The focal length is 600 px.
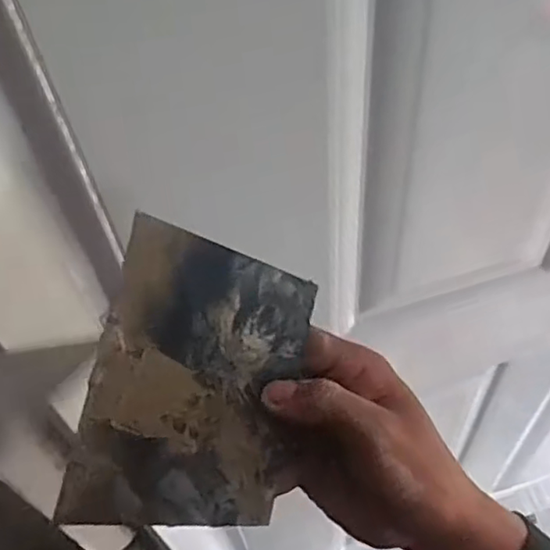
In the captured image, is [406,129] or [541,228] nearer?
[406,129]

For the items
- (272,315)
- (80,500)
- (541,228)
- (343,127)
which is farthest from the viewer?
(541,228)

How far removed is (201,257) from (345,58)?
5.11 inches

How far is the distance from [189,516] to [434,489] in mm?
118

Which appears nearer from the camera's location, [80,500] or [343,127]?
[80,500]

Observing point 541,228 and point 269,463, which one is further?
point 541,228

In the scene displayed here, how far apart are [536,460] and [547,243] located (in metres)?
1.33

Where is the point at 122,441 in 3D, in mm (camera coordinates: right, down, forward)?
(-71, 78, 285)

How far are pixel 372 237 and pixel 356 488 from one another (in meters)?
0.19

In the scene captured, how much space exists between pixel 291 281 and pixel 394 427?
90 millimetres

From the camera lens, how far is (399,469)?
0.911ft

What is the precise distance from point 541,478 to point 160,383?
1617 mm

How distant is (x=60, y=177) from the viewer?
0.36 m

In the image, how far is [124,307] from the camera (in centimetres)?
29.3

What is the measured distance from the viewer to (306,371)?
311 millimetres

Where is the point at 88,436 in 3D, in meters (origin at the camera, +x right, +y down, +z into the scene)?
(-0.086, 0.074, 0.282)

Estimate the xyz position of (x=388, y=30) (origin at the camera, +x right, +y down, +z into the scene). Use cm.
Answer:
(5.9, -12.8, 30.9)

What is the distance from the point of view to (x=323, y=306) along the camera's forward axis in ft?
1.56

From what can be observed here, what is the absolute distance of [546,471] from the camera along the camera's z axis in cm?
161.1

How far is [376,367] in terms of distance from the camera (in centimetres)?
30.8

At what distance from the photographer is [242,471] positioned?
0.30 m

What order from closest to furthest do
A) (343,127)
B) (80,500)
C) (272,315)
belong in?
(80,500) < (272,315) < (343,127)

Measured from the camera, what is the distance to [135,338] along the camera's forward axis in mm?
291
